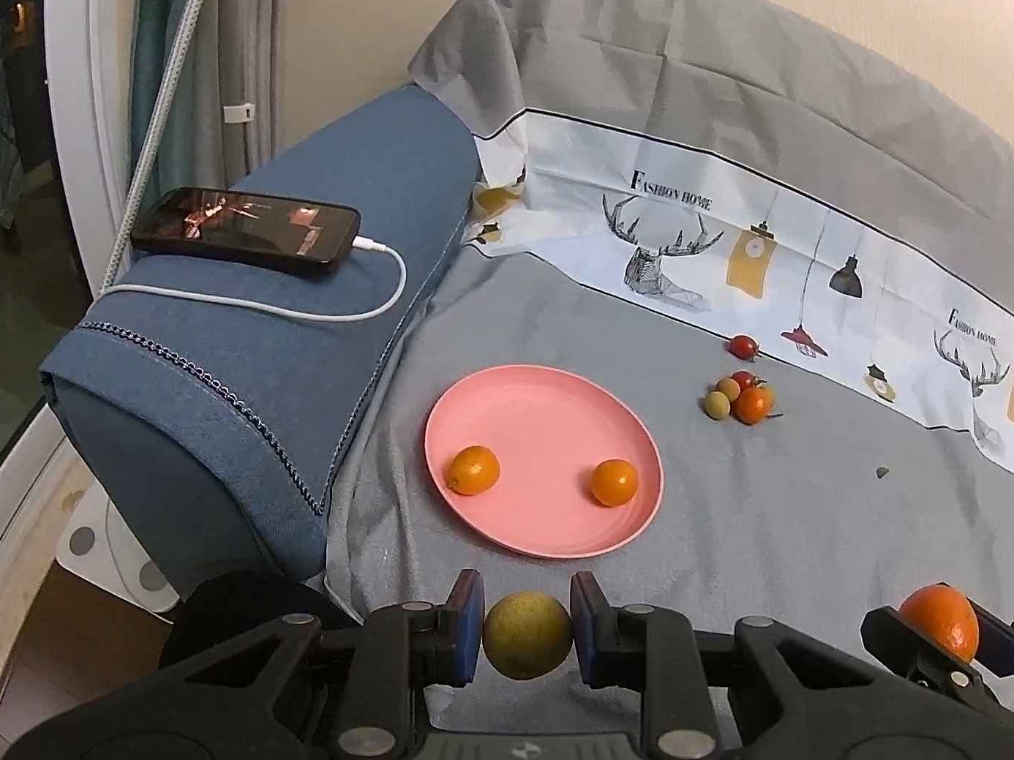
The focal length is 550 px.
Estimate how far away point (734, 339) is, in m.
0.632
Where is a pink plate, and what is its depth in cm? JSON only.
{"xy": [544, 431], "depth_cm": 47.7}
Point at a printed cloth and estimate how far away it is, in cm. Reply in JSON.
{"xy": [800, 255], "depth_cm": 72.5}
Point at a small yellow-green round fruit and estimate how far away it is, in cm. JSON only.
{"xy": [527, 636], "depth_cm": 12.4}
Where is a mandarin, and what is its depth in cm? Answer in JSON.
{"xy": [943, 621], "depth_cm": 14.6}
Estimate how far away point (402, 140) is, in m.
0.505
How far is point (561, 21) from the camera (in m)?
0.570
